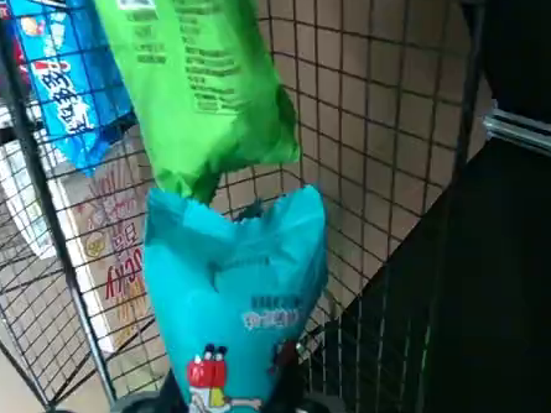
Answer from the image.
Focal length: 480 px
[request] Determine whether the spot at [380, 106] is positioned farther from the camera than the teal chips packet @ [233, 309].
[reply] yes
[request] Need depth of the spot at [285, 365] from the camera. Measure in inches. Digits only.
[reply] 5.0
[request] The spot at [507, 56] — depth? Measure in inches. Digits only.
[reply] 29.6
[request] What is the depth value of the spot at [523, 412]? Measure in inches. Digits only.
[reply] 25.3
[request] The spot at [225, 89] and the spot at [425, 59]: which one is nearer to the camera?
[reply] spot at [225, 89]
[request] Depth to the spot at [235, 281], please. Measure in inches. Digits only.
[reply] 4.6
